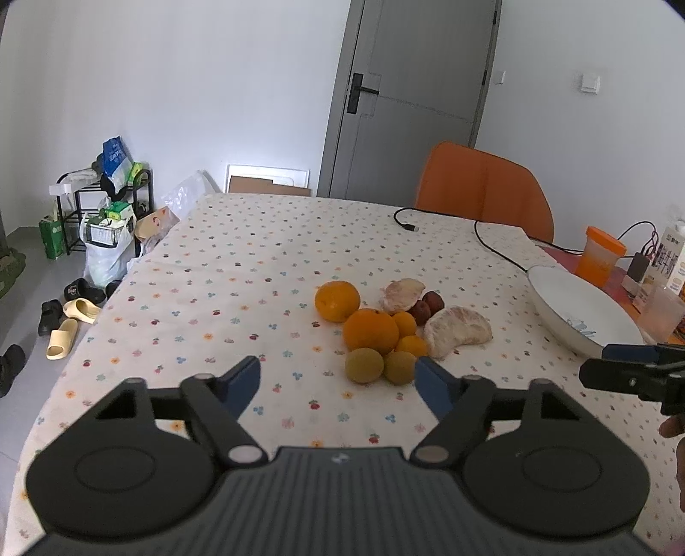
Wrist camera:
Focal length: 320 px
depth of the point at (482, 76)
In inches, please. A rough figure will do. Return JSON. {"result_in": 57}
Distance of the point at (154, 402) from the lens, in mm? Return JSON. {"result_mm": 82}
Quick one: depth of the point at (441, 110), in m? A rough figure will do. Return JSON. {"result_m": 1.56}
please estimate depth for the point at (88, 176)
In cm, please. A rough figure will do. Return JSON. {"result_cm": 131}
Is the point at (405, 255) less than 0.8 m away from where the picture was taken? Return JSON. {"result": true}
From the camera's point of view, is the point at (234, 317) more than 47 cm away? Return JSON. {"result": false}
